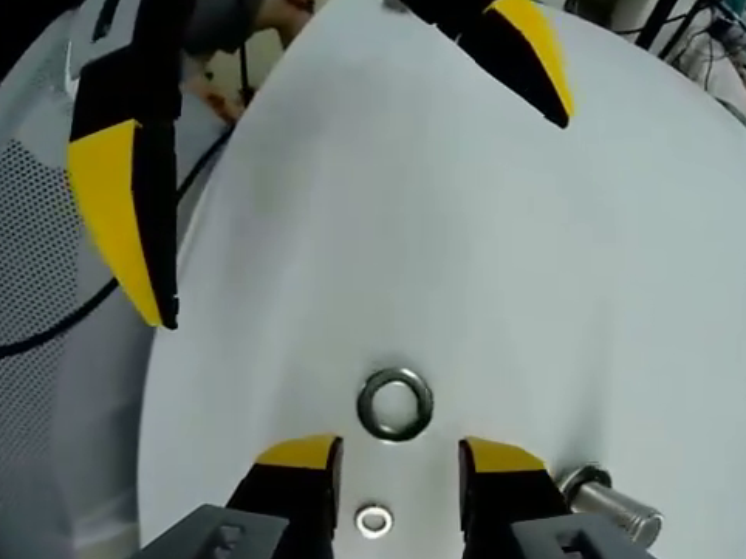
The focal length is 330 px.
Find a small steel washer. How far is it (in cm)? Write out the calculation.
Location: (387, 375)
Edges: (368, 378), (421, 431)
Size in the image = √((421 - 368)² + (431 - 378)²) = 75 px
Actual size ≈ 3.5 cm
Depth = focal length · actual size / size in the image = 330 · 3.5 / 75 = 15.4 cm
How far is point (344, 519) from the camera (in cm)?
13.4
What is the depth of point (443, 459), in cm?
14.1
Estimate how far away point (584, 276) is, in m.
0.16
